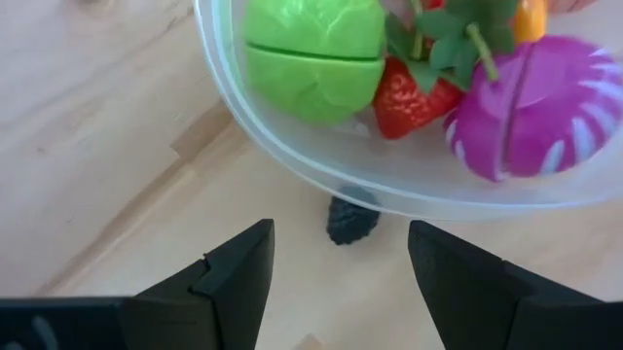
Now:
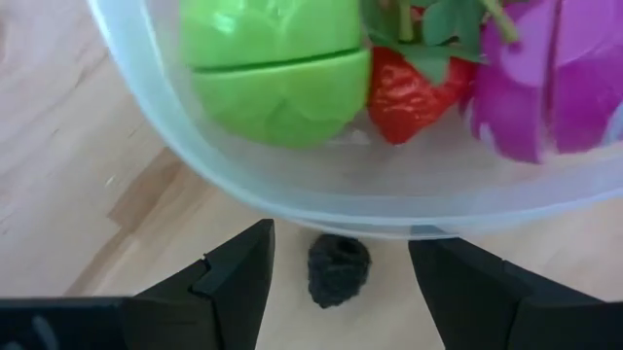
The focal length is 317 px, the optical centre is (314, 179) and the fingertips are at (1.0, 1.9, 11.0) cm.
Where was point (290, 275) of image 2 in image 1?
[314, 216]
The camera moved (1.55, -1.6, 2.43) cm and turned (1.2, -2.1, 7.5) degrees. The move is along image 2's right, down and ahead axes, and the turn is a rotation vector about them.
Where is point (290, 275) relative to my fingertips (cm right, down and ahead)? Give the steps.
In image 1: (314, 216)
Lens distortion: small
With the camera's turn undone = (314, 216) rotated by (-1.2, 2.1, -7.5) degrees = (331, 222)
Disparity in y = 222 - 275 = -53 px
Pixels from centre = 222 - 179 = 43 px
Depth = (focal length * move down - pixels from centre * move ahead) / disparity = (317 * (-1.6) - 43 * 2.43) / (-53) = (-507.2 - 104.49) / (-53) = -611.69 / (-53) = 11.5 cm
Right of the camera = (x - centre x) * depth / focal length = (290 - 314) * 11.5 / 317 = -0.9 cm
Down from the camera = (y - centre y) * depth / focal length = (275 - 179) * 11.5 / 317 = 3.5 cm
Offset = (right, down, depth) - fingertips = (-0.9, 3.5, 11.5) - (1.0, 1.9, 11.0) = (-1.9, 1.6, 0.5) cm
Would closing now pinch that exact spot? maybe
